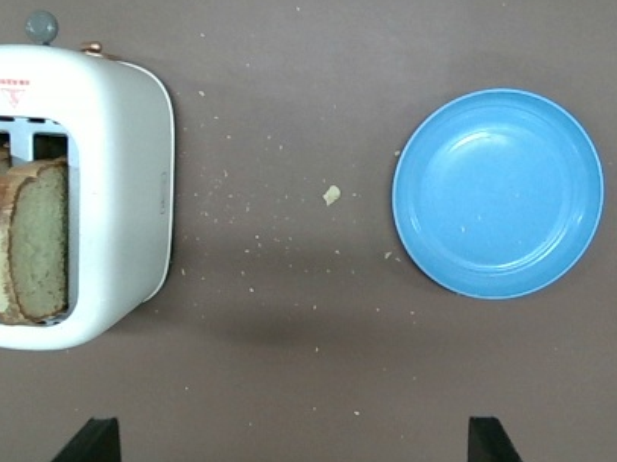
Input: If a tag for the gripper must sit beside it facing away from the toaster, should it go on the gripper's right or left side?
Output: right
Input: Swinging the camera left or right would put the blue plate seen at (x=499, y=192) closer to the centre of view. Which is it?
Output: right
